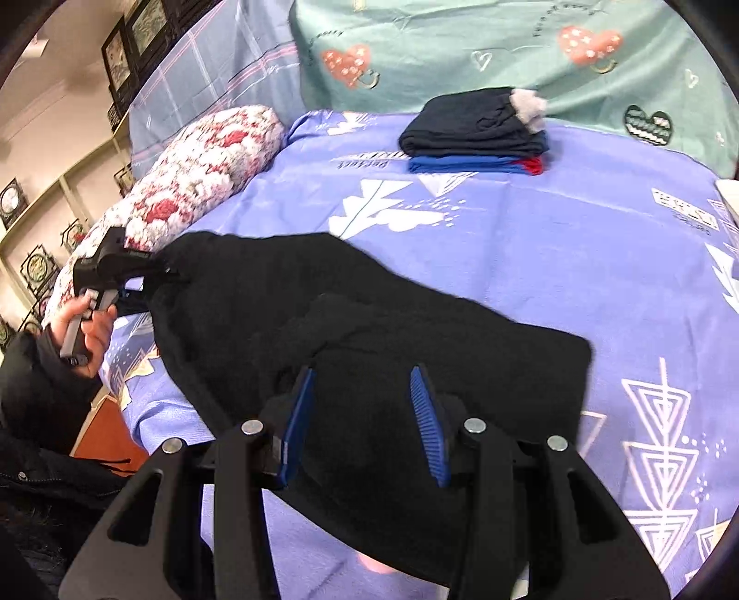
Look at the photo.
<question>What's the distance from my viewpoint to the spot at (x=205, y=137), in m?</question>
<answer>0.611 m</answer>
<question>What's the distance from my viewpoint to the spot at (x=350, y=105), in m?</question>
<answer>0.665 m</answer>
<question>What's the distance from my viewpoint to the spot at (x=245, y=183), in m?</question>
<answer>0.665 m</answer>
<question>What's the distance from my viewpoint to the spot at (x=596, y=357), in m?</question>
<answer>0.171 m</answer>
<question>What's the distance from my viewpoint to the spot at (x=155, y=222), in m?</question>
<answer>0.485 m</answer>
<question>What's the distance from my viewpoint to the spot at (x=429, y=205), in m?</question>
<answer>0.374 m</answer>
